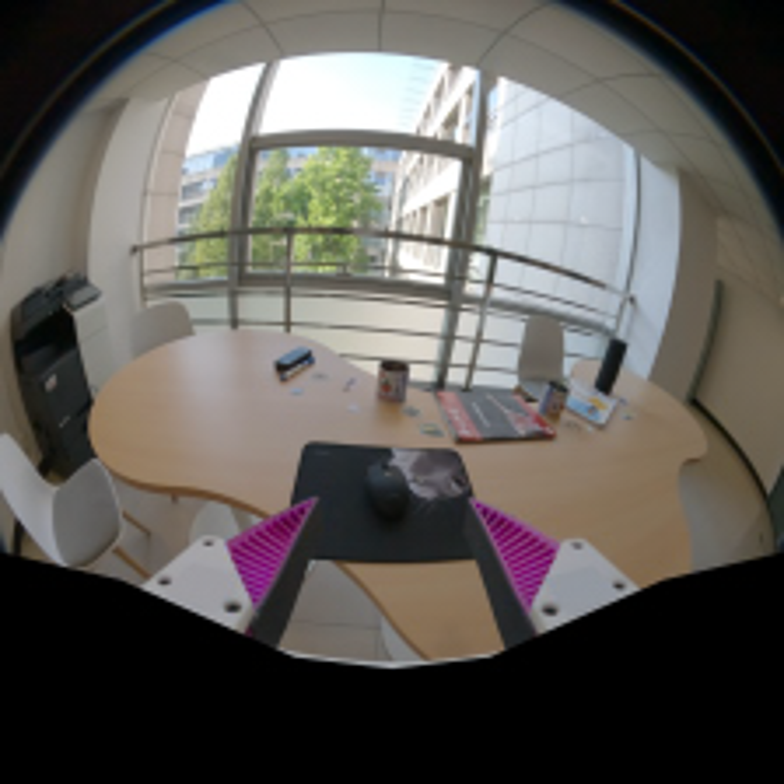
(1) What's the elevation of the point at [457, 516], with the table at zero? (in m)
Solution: The point at [457, 516] is 0.000 m above the table.
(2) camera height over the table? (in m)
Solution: The lens's height over the table is 0.377 m.
